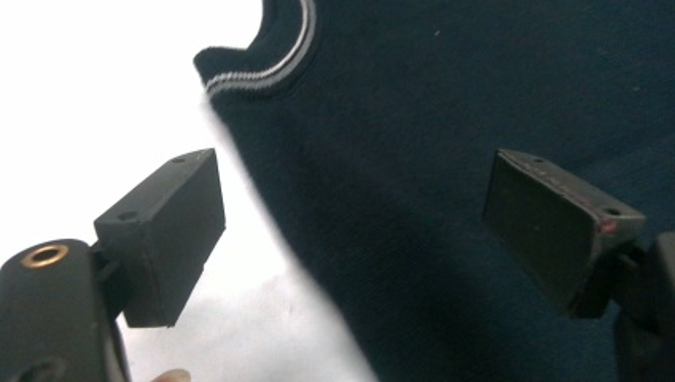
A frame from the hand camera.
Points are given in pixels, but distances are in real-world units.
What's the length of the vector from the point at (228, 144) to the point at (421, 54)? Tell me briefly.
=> About 11.9 centimetres apart.
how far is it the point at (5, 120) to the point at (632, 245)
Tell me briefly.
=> approx 21.7 centimetres
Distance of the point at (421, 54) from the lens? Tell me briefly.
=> The point at (421, 54) sits about 19.5 centimetres away.
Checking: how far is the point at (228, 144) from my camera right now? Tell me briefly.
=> Roughly 15.1 centimetres.
